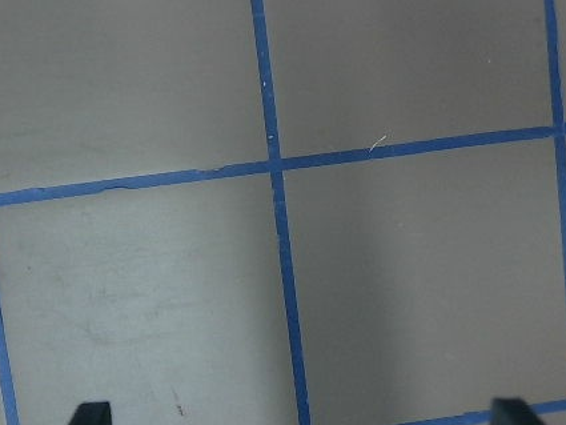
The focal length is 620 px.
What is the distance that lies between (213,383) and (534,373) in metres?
0.277

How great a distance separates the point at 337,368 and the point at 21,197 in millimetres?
297

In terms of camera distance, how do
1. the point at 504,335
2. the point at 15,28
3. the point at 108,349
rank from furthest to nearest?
the point at 504,335
the point at 108,349
the point at 15,28

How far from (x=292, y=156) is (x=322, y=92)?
58mm

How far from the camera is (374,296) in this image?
52.8 cm

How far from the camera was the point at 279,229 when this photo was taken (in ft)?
1.683

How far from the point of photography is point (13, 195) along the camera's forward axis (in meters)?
0.486

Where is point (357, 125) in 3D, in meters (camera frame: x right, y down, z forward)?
(0.061, -0.072, 0.510)

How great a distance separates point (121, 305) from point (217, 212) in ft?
0.362

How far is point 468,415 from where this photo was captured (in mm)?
549

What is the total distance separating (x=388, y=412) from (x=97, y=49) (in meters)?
0.388

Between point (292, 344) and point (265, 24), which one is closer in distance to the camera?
point (265, 24)

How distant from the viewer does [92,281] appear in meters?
0.500

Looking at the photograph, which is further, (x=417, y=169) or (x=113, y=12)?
(x=417, y=169)

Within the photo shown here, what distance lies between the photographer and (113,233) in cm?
49.8

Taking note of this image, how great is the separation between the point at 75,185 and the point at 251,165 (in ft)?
0.471

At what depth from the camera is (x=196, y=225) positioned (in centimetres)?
50.5

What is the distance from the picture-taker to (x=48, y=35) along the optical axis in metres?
0.475

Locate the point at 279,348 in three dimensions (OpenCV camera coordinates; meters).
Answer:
(-0.004, 0.114, 0.524)

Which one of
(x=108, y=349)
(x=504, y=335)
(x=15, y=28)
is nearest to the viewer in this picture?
(x=15, y=28)

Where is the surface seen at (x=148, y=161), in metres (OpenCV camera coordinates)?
(-0.109, -0.041, 0.495)

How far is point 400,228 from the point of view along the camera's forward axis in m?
0.524
